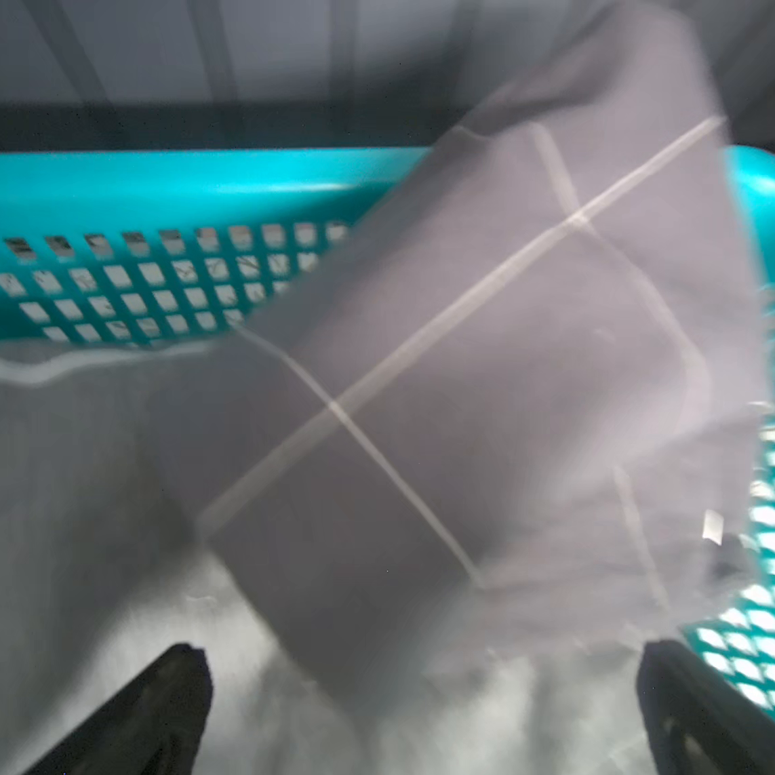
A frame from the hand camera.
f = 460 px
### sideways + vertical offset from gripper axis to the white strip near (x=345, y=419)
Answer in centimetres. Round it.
2 to the left; 4 up

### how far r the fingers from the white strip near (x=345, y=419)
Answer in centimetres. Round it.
5

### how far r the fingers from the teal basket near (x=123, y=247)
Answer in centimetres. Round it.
14

